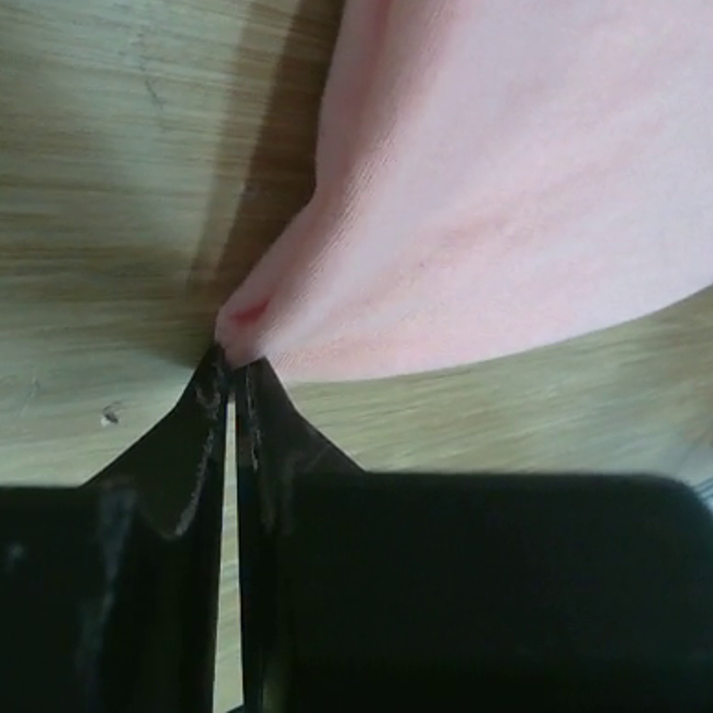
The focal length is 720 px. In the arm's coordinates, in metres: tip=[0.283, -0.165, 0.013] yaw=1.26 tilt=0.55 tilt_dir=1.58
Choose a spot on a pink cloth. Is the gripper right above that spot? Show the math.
Pink cloth: at (583, 92)
Spot straight below the gripper: (230, 357)
Offset right in the picture ≈ 0.081 m
Offset up in the picture ≈ 0.043 m
Picture right, in the arm's axes = (cos(yaw), sin(yaw)) = (cos(1.26), sin(1.26)) = (0.306, 0.952)
Picture up, in the arm's axes = (-sin(yaw), cos(yaw)) = (-0.952, 0.306)
Move = offset right · picture right + offset up · picture up = 0.081 · (0.306, 0.952) + 0.043 · (-0.952, 0.306) = (-0.016, 0.090) m
Goal = tip + move = (0.283, -0.165) + (-0.016, 0.090) = (0.267, -0.075) m
Distance to move = √((-0.016)² + 0.090²) = 0.091 m
Lined up (within 0.02 m)? 0.091 ≥ 0.02, so no
